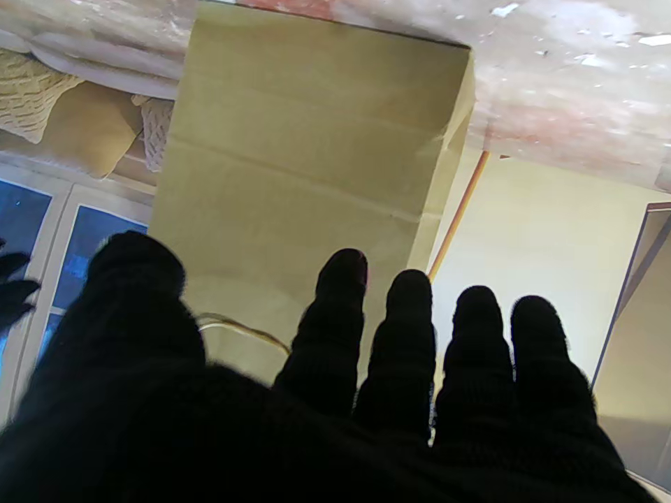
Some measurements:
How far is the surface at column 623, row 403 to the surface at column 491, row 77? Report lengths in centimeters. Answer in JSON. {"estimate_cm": 58.1}
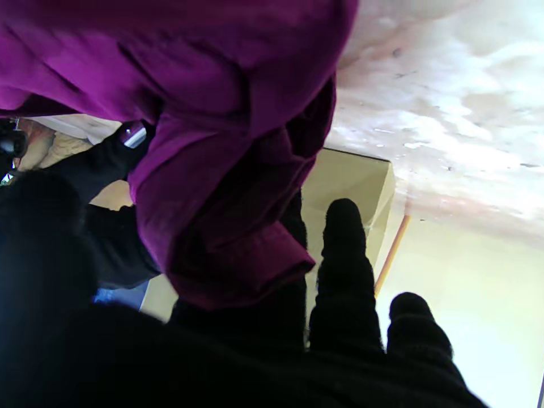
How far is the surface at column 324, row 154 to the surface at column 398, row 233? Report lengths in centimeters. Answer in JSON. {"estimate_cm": 43.7}
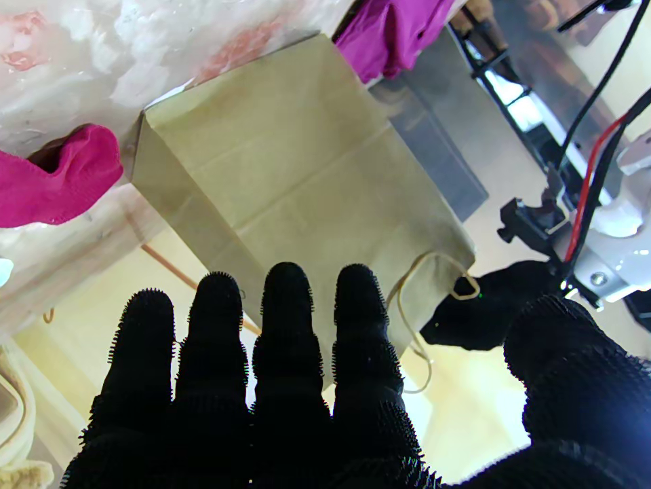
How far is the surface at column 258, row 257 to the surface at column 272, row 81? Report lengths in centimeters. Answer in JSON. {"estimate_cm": 15.8}
